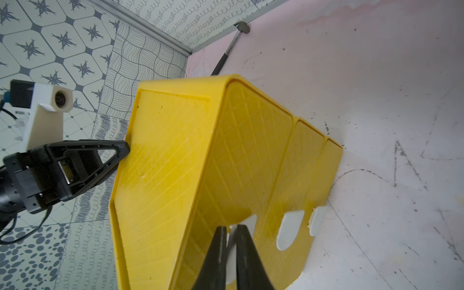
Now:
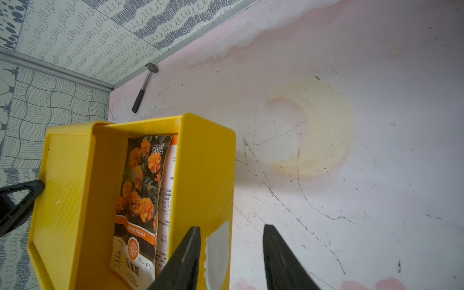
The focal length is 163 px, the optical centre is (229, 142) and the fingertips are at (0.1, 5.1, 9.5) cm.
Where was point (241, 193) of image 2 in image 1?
[370, 225]
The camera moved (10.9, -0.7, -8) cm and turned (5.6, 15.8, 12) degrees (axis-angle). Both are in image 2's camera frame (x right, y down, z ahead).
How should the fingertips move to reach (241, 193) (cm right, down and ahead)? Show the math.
Match in image 1: (370, 225)
Lens distortion: small
Corrected for the turn = (370, 225) rotated by (-5.6, -15.8, -12) degrees = (322, 206)
Parallax in x = 322 - 241 = 81 px
Pixels from centre = 322 - 229 = 93 px
Depth = (focal length × move right - pixels from centre × move ahead) / parallax = (163 × 10.9 - 93 × (-8)) / 81 = (1776.7 - (-744)) / 81 = 2520.7 / 81 = 31.1 cm
Right of the camera ≈ 2.1 cm
Down from the camera ≈ 9.1 cm
Offset = (right, down, depth) - fingertips = (2.1, 9.1, 31.1) - (0.1, 5.1, 9.5) = (2.0, 4.0, 21.6) cm
Between the fingers? no
